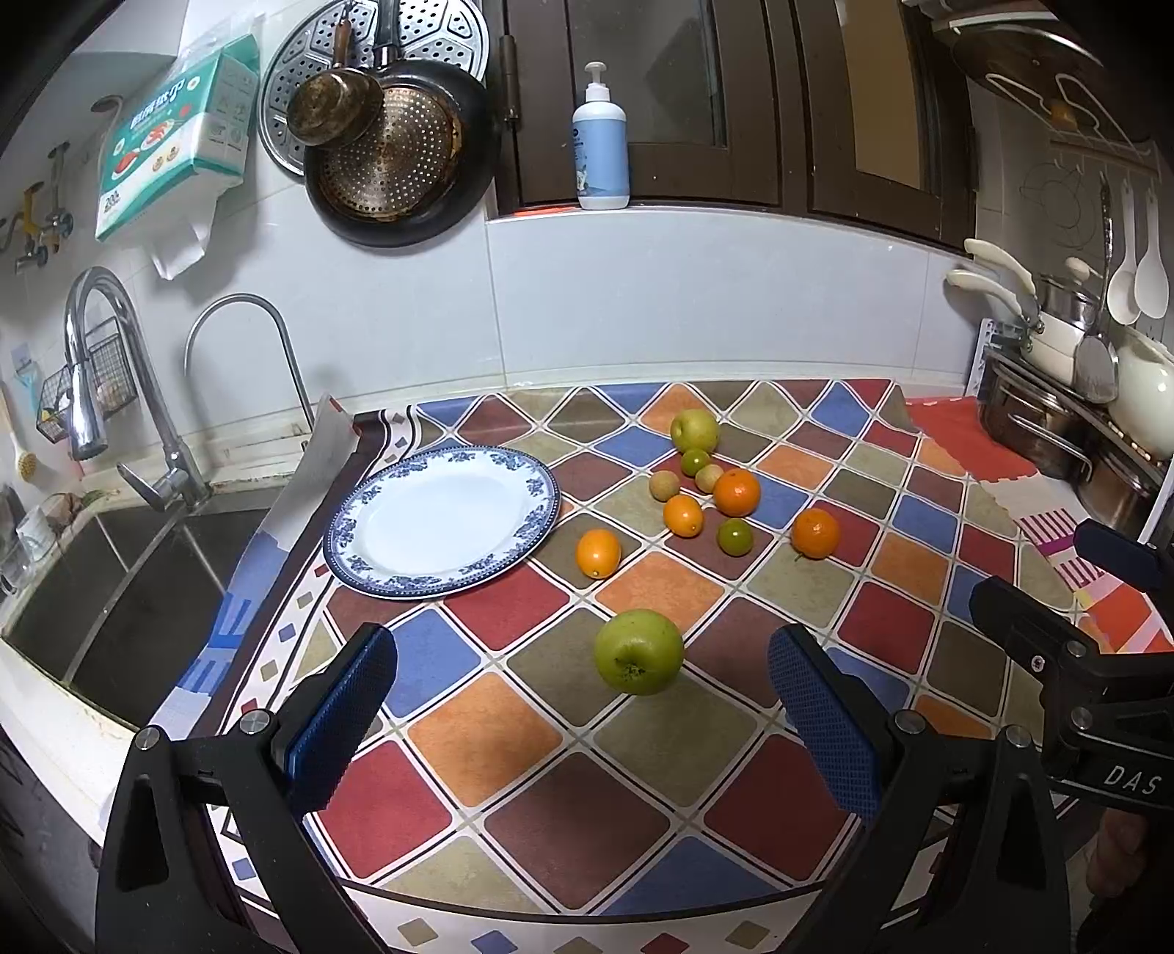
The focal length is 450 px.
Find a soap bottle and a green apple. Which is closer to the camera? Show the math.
Soap bottle: pixel (600, 143), depth: about 37.4 cm
Green apple: pixel (639, 652), depth: about 22.4 cm
Depths: 22.4 < 37.4
Answer: green apple
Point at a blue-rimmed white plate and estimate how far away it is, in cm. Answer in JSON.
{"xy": [441, 521], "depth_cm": 39.2}
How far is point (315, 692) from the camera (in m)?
0.072
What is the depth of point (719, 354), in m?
0.520
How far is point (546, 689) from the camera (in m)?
0.252
